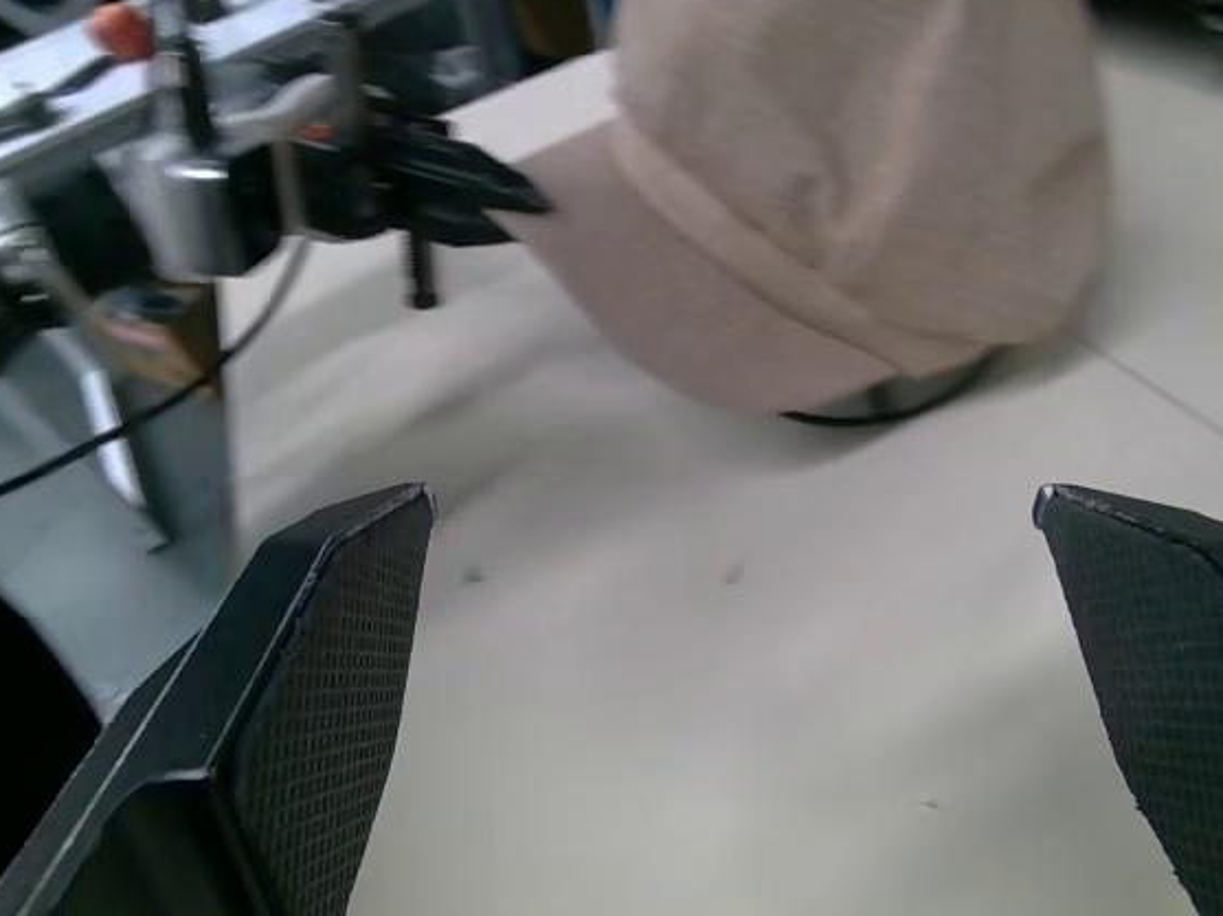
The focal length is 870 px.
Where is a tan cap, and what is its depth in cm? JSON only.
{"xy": [837, 190], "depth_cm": 29.7}
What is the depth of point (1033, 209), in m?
0.305
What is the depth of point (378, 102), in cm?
35.2
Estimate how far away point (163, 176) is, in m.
0.292
